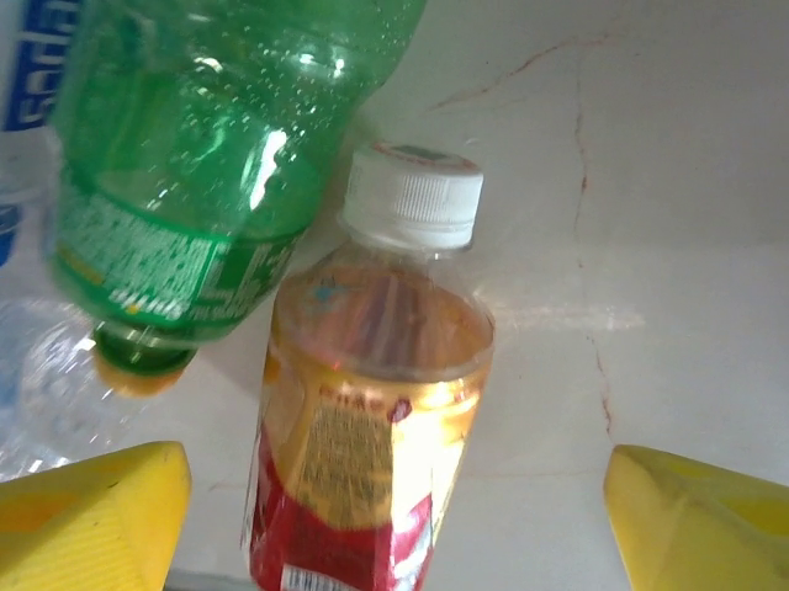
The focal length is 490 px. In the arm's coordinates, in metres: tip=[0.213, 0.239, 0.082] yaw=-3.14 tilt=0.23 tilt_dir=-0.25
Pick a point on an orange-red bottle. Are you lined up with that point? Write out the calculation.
Orange-red bottle: at (371, 445)
Spot straight below the gripper: (412, 425)
Offset right in the image: about -0.009 m
Offset up in the image: about -0.006 m
Image right, in the arm's axes = (cos(yaw), sin(yaw)) = (cos(-3.14), sin(-3.14)) = (-1.000, -0.002)
Image up, in the arm's axes = (-sin(yaw), cos(yaw)) = (0.002, -1.000)
Move = offset right * image right + offset up * image up = -0.009 * (-1.000, -0.002) + (-0.006) * (0.002, -1.000) = (0.009, 0.006) m
Target = tip + move = (0.213, 0.239) + (0.009, 0.006) = (0.222, 0.245) m
Length of the move = sqrt(0.009^2 + 0.006^2) = 0.011 m
Lined up (within 0.02 m)? 0.011 < 0.02, so yes
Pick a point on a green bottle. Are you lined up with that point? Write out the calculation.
Green bottle: at (211, 161)
Spot straight below the gripper: (412, 425)
Offset right in the image: about -0.040 m
Offset up in the image: about 0.054 m
Image right, in the arm's axes = (cos(yaw), sin(yaw)) = (cos(-3.14), sin(-3.14)) = (-1.000, -0.002)
Image up, in the arm's axes = (-sin(yaw), cos(yaw)) = (0.002, -1.000)
Move = offset right * image right + offset up * image up = -0.040 * (-1.000, -0.002) + 0.054 * (0.002, -1.000) = (0.040, -0.054) m
Target = tip + move = (0.213, 0.239) + (0.040, -0.054) = (0.253, 0.185) m
Length of the move = sqrt(0.040^2 + (-0.054)^2) = 0.067 m
Lined up (within 0.02 m)? 0.067 >= 0.02, so no
